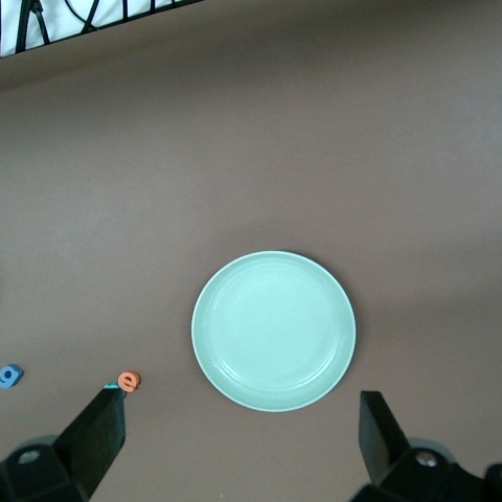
The green plate lies at roughly 509 mm from the camera.
The true width of the green plate is 199 mm.
